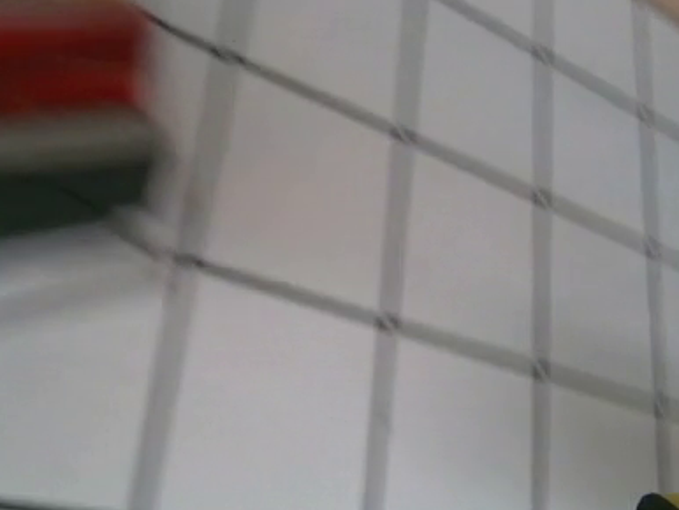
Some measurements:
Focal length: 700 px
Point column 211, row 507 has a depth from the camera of 25 centimeters.
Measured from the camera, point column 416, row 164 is 36 centimeters away.
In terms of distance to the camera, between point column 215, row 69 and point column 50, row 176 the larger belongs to point column 215, row 69.
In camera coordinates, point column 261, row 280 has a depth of 29 centimeters.
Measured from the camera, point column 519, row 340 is 37 centimeters away.
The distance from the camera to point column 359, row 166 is 34 centimeters.
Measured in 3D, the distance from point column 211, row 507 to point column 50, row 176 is 14 centimeters.
